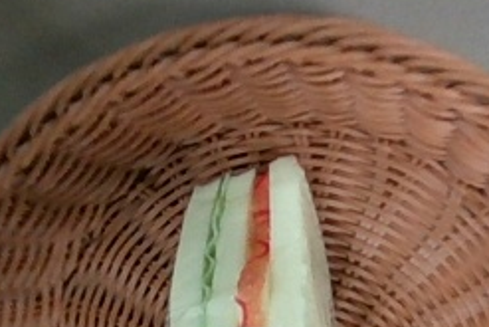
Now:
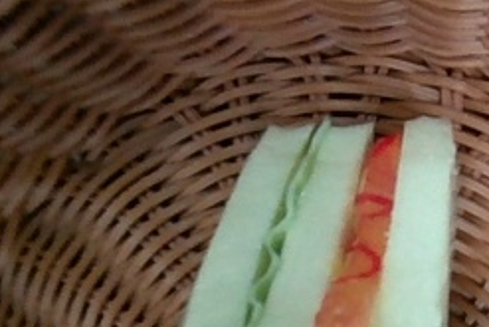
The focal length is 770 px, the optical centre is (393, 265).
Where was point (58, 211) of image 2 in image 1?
[83, 273]
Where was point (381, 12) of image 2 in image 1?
[241, 103]
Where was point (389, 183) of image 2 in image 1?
[266, 201]
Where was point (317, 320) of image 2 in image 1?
[239, 285]
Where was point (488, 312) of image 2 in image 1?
[362, 264]
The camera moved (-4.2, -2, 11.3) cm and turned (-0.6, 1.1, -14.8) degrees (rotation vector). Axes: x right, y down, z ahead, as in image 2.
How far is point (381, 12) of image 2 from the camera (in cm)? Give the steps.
Same point in image 1: (241, 103)
Lens distortion: small
Corrected for the turn = (241, 103) rotated by (0.6, -1.1, 14.8) degrees = (273, 58)
Disparity in x = 273 - 381 = -108 px
Pixels from centre = 273 - 393 = -120 px
Depth = (focal length × move right - pixels from centre × move ahead) / disparity = (770 × (-4.2) - (-120) × 11.3) / (-108) = (-3234 - (-1356)) / (-108) = -1878 / (-108) = 17.4 cm
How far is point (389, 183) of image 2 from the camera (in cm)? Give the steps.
Same point in image 1: (266, 201)
Lens distortion: small
Corrected for the turn = (266, 201) rotated by (0.6, -1.1, 14.8) degrees = (272, 160)
Disparity in x = 272 - 389 = -117 px
Pixels from centre = 272 - 393 = -121 px
Depth = (focal length × move right - pixels from centre × move ahead) / disparity = (770 × (-4.2) - (-121) × 11.3) / (-117) = (-3234 - (-1367.3)) / (-117) = -1866.7 / (-117) = 16.0 cm
